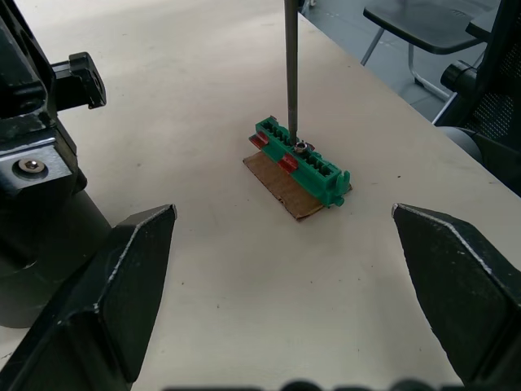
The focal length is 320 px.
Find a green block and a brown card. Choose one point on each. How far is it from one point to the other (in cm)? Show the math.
Green block: at (324, 181), depth ≈ 11.6 cm
Brown card: at (301, 204), depth ≈ 12.1 cm
Offset in the image plane ≈ 1.1 cm
Depth offset = 12.1 − 11.6 = 0.5 cm
Total distance = √(offset in the image plane² + depth offset²) = √(1.1² + 0.5²) = 1.2 cm
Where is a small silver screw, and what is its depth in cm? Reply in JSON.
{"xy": [31, 166], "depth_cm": 6.3}
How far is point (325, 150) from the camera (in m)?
0.14
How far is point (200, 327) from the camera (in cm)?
9.6
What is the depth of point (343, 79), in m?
0.17
